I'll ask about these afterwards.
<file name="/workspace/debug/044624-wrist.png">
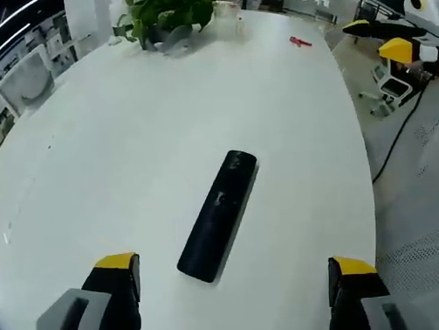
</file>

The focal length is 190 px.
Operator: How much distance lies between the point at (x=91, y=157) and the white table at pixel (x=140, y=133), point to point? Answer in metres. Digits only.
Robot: 0.096
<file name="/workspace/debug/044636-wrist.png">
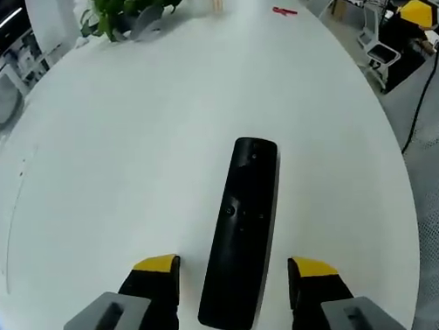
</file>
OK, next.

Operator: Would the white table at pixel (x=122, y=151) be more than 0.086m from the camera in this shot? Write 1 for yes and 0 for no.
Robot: 1
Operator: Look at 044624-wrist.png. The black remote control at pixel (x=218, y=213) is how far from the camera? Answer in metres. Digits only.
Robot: 0.183
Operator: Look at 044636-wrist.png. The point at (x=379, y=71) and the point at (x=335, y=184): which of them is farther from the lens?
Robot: point at (x=379, y=71)
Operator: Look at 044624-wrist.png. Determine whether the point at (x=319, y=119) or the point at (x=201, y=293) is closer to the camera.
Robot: point at (x=201, y=293)
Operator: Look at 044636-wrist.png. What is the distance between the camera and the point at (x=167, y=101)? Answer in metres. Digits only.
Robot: 0.217
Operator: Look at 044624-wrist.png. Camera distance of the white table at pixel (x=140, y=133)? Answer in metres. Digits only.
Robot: 0.271
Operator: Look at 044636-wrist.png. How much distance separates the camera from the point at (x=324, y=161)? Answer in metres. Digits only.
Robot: 0.159
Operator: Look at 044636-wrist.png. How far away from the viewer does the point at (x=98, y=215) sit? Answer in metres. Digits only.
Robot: 0.149
